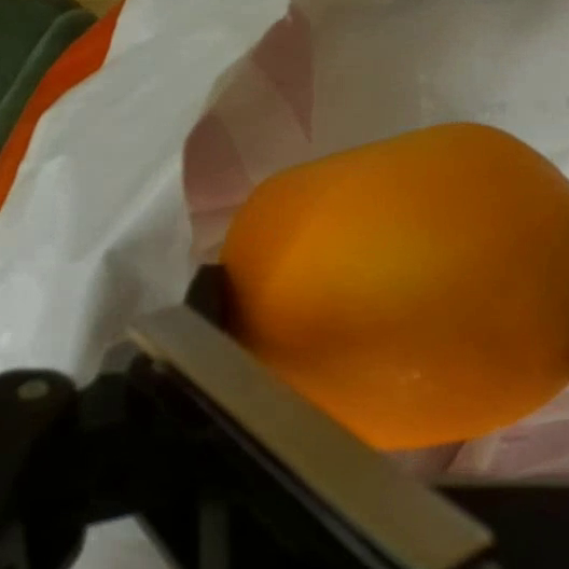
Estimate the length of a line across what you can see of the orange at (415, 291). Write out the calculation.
Real size ≈ 5.6 cm
Opposite edges: (372, 143), (459, 440)
Size in pixels = √((459 - 372)² + (440 - 143)²) = 309 px
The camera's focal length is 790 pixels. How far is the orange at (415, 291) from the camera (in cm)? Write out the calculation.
Distance = focal length · real size / size in pixels = 790 · 5.6 / 309 = 14.3 cm
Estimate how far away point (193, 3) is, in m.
0.212
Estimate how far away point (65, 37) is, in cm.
25.3
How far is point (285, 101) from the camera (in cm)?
27.1
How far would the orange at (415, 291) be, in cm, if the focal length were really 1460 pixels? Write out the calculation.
Distance = focal length · real size / size in pixels = 1460 · 5.6 / 309 = 26.5 cm
